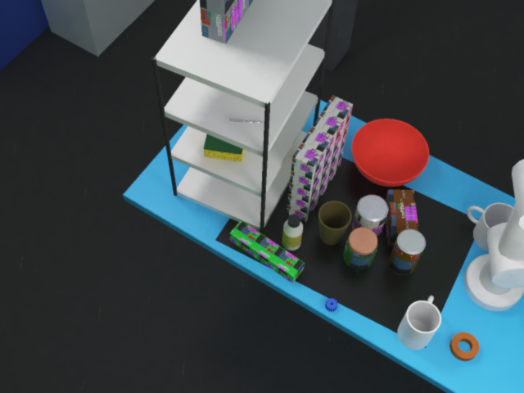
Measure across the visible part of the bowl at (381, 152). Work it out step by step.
Actual size: about 19.5 cm
Opposite edges: (352, 152), (428, 152)
Size in the image = 428 - 352 = 76 px
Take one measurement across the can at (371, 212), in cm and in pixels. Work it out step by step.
Actual size: about 8.1 cm
Opposite edges: (367, 227), (376, 195)
Size in the image = sqrt((376 - 367)^2 + (227 - 195)^2) = 33 px
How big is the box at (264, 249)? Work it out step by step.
Actual size: about 19.6 cm
Opposite edges: (233, 228), (299, 273)
Size in the image = sqrt((299 - 233)^2 + (273 - 228)^2) = 80 px
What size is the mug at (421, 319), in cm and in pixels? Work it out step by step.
Actual size: about 12.2 cm
Opposite edges: (404, 346), (432, 303)
Size in the image = sqrt((432 - 404)^2 + (346 - 303)^2) = 51 px
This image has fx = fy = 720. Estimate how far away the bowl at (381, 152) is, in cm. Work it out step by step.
Depth = focal length * actual size / size in the image = 720 * 19.5 / 76 = 184.7 cm
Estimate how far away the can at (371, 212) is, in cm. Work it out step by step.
Depth = focal length * actual size / size in the image = 720 * 8.1 / 33 = 176.7 cm
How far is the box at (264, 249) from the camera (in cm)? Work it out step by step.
Depth = focal length * actual size / size in the image = 720 * 19.6 / 80 = 176.4 cm
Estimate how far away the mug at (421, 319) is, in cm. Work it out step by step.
Depth = focal length * actual size / size in the image = 720 * 12.2 / 51 = 172.2 cm
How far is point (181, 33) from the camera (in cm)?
143.5
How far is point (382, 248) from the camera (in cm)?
177.7
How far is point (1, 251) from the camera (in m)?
2.656
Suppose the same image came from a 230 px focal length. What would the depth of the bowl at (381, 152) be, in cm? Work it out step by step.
Depth = focal length * actual size / size in the image = 230 * 19.5 / 76 = 59.0 cm
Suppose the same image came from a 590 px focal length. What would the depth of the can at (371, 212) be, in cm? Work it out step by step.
Depth = focal length * actual size / size in the image = 590 * 8.1 / 33 = 144.8 cm
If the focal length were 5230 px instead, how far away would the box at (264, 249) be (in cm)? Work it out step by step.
Depth = focal length * actual size / size in the image = 5230 * 19.6 / 80 = 1281.4 cm
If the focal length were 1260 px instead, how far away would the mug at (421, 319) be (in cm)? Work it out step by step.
Depth = focal length * actual size / size in the image = 1260 * 12.2 / 51 = 301.4 cm
